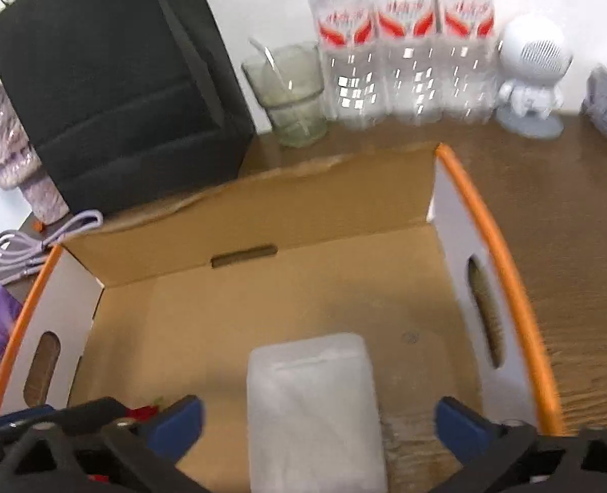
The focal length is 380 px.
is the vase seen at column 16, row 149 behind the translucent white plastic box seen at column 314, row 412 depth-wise yes
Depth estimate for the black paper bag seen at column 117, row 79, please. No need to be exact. roughly 336 millimeters
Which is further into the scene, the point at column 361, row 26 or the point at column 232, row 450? the point at column 361, row 26
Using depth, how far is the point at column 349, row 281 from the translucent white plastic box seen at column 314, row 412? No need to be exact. roughly 119 millimeters
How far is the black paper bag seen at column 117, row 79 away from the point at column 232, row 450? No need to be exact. roughly 367 millimeters
